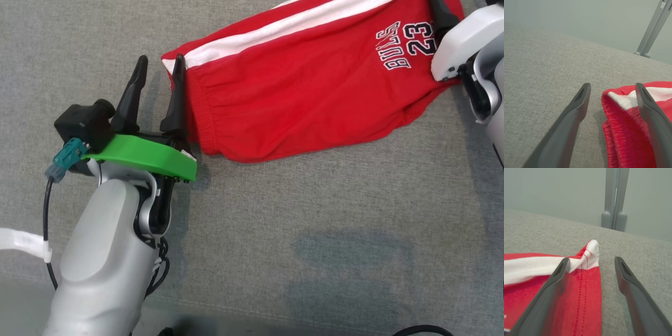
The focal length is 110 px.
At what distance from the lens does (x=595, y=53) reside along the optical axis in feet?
0.823

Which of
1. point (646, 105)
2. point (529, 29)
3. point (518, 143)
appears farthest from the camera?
point (529, 29)

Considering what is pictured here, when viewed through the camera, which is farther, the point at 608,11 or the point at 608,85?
the point at 608,11

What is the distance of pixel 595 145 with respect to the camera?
11.8cm

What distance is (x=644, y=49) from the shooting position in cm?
57.7

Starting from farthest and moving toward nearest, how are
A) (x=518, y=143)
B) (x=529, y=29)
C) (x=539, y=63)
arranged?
(x=529, y=29) > (x=539, y=63) > (x=518, y=143)

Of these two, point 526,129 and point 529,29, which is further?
point 529,29

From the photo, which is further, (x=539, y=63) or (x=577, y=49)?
(x=577, y=49)

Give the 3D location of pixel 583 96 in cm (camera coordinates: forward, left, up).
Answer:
(8.9, 0.3, -0.9)

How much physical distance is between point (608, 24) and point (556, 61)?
0.437 meters

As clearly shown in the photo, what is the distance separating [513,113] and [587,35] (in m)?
0.542

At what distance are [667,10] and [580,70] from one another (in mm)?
531

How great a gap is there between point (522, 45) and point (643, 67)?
245 millimetres

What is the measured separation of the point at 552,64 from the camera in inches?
7.73

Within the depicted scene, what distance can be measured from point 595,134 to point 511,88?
0.115 metres

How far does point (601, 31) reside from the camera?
1.837 feet

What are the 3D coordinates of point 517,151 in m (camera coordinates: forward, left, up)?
(0.110, 0.061, -0.059)

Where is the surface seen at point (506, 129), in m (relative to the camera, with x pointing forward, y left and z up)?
(0.122, 0.077, -0.043)

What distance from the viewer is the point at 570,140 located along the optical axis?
6.9 cm

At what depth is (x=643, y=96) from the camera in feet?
0.265

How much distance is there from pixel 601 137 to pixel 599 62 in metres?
0.142

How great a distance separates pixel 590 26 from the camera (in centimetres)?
55.6

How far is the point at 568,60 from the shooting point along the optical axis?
0.212 m
